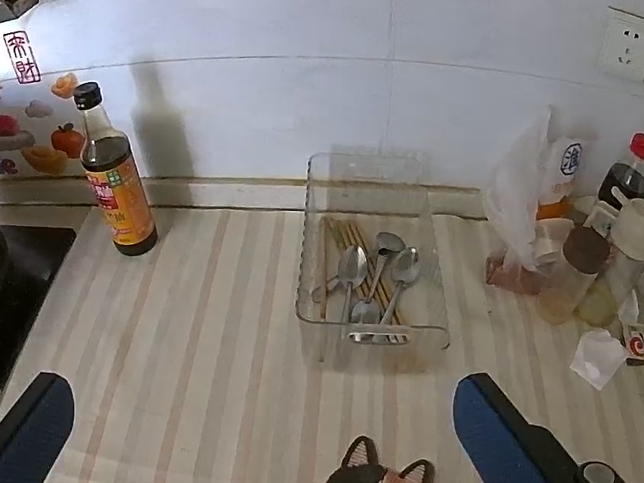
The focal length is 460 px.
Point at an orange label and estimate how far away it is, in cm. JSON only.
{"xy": [115, 182], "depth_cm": 52.2}
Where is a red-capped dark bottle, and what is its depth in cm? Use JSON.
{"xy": [630, 173], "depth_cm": 40.0}
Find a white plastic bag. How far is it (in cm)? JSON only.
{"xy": [533, 182], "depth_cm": 45.7}
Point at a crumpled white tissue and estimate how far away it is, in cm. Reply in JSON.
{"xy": [596, 359], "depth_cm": 41.7}
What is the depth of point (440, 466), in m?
0.39
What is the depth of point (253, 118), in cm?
55.8
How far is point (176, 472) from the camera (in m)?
0.41
